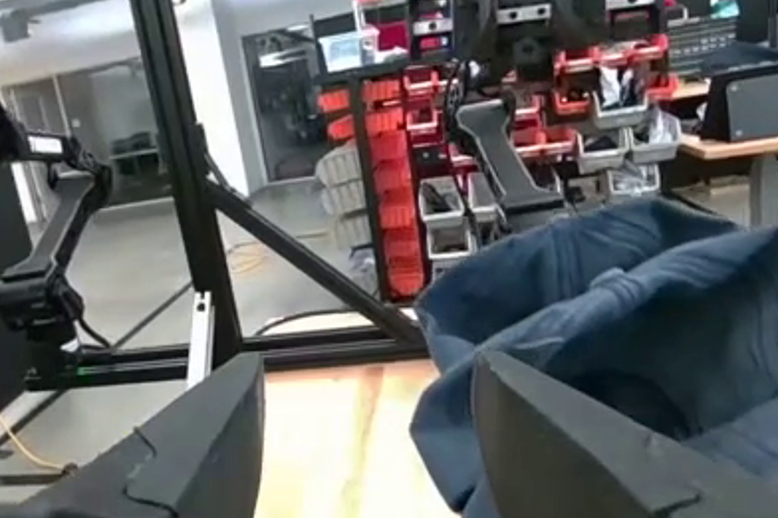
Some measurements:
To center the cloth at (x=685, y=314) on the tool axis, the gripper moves 7 inches to the right and 3 inches down.
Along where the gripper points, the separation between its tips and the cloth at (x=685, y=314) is 7 inches.
